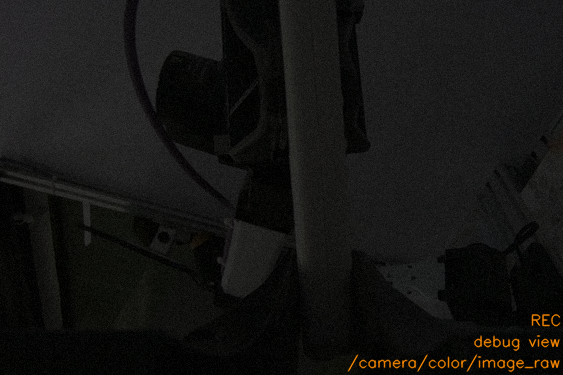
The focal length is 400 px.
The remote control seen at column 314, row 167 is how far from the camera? Maybe 11.6 centimetres.
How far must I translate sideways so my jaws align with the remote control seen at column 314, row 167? Close to 0.4 centimetres to the left.
